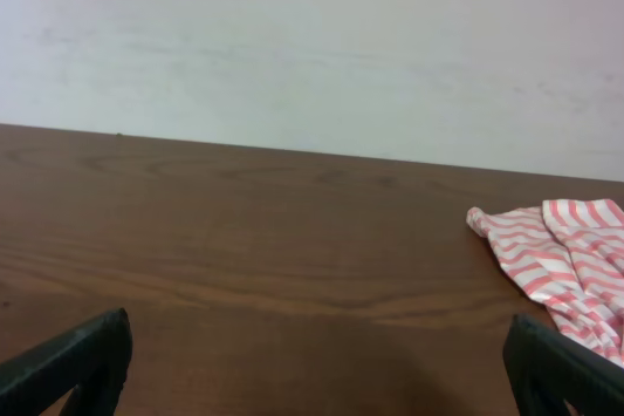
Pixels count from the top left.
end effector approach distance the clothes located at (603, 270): 250 mm
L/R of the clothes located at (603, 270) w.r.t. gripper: Right
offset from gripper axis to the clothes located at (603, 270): Right: 288 mm / down: 149 mm
